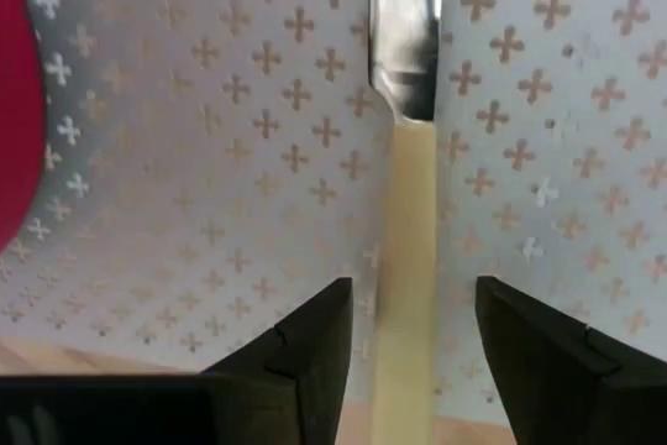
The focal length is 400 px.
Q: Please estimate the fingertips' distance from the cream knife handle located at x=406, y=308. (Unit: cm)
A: That's about 0.7 cm.
